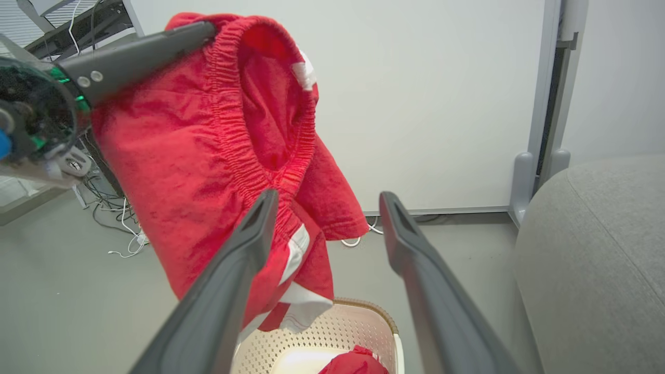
the spot at [416, 178] vs the hanging garment near [197, 156] nearer - The hanging garment near [197, 156].
the spot at [103, 201] vs the spot at [486, 290] nearer - The spot at [486, 290].
the spot at [576, 121] vs the spot at [209, 39] nearer - The spot at [209, 39].
the cream perforated basket near [332, 332] vs the spot at [537, 186] nearer - The cream perforated basket near [332, 332].
camera-to-spot at [75, 110] distance - 11 cm.
Euclidean distance the cream perforated basket near [332, 332] to the hanging garment near [197, 156] - 50 cm.
the spot at [103, 201] → the spot at [75, 110] length - 201 cm.
distance between the spot at [537, 186] and the spot at [209, 39] - 80 cm.
